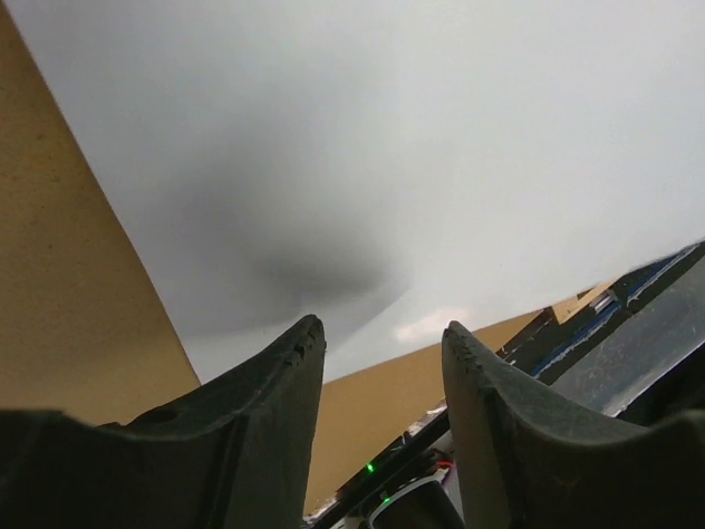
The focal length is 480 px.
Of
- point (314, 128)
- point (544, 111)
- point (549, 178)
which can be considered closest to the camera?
point (314, 128)

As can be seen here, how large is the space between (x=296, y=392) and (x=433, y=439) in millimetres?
289

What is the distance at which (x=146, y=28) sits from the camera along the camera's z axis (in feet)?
0.302

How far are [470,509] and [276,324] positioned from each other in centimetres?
9.0

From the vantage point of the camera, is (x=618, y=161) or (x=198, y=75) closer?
(x=198, y=75)

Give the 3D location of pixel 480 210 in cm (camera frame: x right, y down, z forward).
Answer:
(4.7, -2.0, 17.4)

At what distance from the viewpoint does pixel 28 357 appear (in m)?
0.132

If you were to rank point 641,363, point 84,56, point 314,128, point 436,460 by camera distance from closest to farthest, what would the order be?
point 84,56, point 314,128, point 436,460, point 641,363

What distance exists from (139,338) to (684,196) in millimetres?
274

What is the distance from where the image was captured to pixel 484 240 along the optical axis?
19.0cm

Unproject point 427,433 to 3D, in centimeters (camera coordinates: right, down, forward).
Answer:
(5.7, 12.7, 35.9)

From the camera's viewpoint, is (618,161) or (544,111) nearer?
(544,111)

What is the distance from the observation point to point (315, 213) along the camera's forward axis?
0.141m

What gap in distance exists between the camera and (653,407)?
2.767 feet

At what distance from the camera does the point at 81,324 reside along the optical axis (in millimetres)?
133

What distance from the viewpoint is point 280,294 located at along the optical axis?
15.8 cm

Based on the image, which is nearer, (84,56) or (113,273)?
(84,56)

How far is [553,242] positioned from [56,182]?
0.192 metres

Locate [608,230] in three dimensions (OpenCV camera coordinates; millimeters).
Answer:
(130, -17, 234)

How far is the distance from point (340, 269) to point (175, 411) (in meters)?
0.090

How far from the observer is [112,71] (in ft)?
0.310

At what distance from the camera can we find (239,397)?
8.6cm

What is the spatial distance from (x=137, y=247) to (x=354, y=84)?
0.219 feet
